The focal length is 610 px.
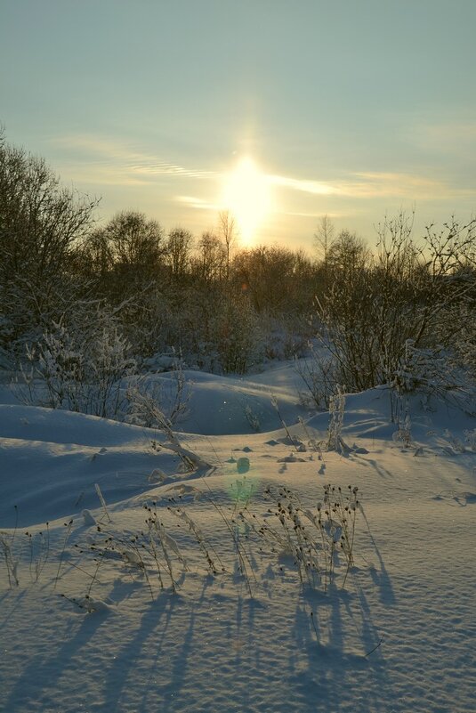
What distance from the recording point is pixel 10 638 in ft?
5.77

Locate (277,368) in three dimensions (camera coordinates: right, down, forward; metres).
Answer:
(1.03, 0.33, 16.16)

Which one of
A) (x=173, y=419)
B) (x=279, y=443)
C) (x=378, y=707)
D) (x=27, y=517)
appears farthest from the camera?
(x=173, y=419)

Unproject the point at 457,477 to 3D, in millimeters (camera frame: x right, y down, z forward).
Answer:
(1391, 766, 3885)

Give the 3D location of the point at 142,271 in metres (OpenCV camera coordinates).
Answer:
(-4.43, -3.97, 28.53)

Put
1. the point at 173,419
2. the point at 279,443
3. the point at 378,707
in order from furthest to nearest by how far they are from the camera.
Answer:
the point at 173,419 → the point at 279,443 → the point at 378,707

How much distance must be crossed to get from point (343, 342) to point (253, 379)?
5521 millimetres

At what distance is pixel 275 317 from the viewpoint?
1043 inches

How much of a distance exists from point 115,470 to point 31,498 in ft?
2.16

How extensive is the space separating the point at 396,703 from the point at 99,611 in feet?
3.08

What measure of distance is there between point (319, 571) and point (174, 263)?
33644 mm

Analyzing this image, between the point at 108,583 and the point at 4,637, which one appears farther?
the point at 108,583

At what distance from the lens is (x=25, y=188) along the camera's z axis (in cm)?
1441

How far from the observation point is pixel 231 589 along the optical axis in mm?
2125

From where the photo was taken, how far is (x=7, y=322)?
13.0m

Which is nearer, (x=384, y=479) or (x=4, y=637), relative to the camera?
(x=4, y=637)

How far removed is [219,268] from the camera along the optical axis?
35562 millimetres

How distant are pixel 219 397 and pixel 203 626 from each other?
7.03m

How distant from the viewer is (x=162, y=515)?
9.84ft

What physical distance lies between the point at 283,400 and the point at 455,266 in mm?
3273

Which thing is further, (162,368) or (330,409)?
(162,368)

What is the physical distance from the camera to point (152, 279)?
82.9 feet

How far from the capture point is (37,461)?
4391 millimetres
